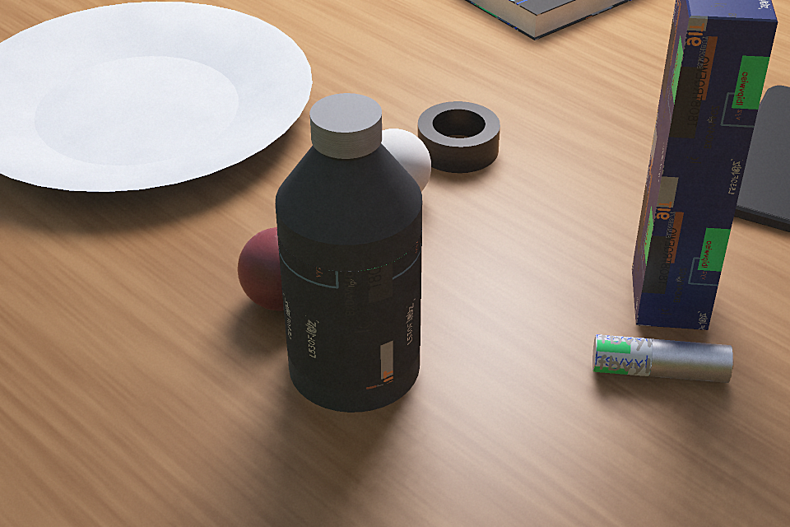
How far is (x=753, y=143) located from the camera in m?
0.722

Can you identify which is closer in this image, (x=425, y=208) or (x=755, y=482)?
(x=755, y=482)

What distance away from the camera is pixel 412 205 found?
0.514 meters

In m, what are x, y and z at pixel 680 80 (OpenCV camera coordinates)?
(0.124, -0.079, 0.517)

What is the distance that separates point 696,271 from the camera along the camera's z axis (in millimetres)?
583

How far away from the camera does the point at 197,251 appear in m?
0.657

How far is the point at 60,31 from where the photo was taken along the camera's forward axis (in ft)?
2.667

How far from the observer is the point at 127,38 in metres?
0.819

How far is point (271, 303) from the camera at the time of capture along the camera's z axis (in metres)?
0.600

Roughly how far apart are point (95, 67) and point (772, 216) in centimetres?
44.5

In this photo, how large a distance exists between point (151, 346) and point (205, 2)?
36.5cm

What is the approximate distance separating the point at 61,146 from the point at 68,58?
9.8 cm

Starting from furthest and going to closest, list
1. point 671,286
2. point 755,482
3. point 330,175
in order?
1. point 671,286
2. point 755,482
3. point 330,175

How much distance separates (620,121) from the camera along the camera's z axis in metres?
0.756

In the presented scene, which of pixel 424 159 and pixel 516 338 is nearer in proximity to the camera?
pixel 516 338

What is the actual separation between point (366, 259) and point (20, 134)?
324 millimetres

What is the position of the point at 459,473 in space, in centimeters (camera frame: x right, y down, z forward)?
(2.9, 9.4, 53.6)
